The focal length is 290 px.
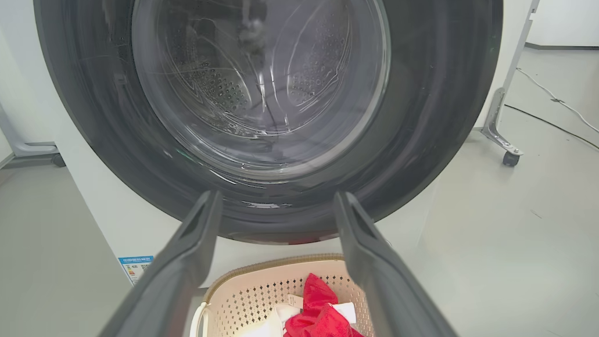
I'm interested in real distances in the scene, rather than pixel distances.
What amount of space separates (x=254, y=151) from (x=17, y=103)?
0.883 meters

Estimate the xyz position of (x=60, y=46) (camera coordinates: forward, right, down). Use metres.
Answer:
(0.276, -0.256, -0.131)

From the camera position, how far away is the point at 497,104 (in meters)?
1.036

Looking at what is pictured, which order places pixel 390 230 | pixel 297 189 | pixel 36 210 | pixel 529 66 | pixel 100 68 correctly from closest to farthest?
pixel 100 68 → pixel 297 189 → pixel 390 230 → pixel 36 210 → pixel 529 66

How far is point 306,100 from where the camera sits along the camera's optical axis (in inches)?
16.12

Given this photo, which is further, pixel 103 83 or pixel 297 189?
pixel 297 189

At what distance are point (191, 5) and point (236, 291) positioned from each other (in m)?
0.423

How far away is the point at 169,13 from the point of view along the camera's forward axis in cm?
31.5

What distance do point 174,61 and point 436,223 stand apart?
2.344 ft

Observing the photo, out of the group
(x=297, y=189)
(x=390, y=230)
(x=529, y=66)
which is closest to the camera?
(x=297, y=189)

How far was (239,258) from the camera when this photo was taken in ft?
1.690

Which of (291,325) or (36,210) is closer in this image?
(291,325)

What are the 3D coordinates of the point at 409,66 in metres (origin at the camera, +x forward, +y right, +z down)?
(0.331, 0.129, -0.119)

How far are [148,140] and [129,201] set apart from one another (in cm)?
12.2

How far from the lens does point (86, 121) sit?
1.049 feet

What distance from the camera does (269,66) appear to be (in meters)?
0.388

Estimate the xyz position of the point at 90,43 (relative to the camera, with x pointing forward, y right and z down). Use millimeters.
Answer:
(290, -232, -139)

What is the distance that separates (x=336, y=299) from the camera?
1.627 ft

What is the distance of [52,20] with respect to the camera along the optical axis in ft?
0.856

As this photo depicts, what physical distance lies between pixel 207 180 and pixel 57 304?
448 millimetres

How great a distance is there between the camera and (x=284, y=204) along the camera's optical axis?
16.46 inches

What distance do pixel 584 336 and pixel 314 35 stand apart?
0.693 m

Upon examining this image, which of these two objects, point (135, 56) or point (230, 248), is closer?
point (135, 56)
